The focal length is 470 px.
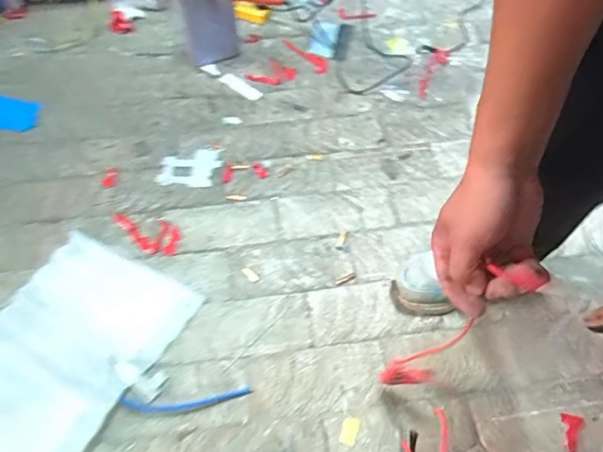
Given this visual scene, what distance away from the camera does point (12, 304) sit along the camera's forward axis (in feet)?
2.923

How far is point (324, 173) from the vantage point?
105.7cm

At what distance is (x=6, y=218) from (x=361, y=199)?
0.745 m

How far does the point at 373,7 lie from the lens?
1.345m

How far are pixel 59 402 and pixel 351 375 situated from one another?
1.569 feet

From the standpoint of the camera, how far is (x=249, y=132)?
3.694ft

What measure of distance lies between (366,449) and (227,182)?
59.7cm

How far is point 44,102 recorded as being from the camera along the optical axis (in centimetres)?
120.4

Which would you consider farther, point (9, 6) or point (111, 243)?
point (9, 6)

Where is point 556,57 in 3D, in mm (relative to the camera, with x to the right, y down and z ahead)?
(201, -133, 375)

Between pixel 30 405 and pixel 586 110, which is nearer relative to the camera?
pixel 586 110

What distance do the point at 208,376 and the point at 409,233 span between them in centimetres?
46.8

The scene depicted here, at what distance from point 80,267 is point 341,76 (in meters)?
0.763

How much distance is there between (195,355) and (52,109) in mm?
763

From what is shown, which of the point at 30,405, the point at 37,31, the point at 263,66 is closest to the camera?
the point at 30,405

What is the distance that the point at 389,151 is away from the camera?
1087 millimetres

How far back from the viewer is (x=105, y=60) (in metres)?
1.328

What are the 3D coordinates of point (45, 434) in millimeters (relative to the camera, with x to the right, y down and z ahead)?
(-402, 327, 745)

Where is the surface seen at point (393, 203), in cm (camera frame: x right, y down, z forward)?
(19.3, -4.6, 100.1)

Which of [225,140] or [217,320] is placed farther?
[225,140]

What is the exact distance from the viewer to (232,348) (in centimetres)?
83.7

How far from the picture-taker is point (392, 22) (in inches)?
52.66

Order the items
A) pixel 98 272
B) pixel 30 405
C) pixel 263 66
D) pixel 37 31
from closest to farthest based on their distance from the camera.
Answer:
pixel 30 405 → pixel 98 272 → pixel 263 66 → pixel 37 31
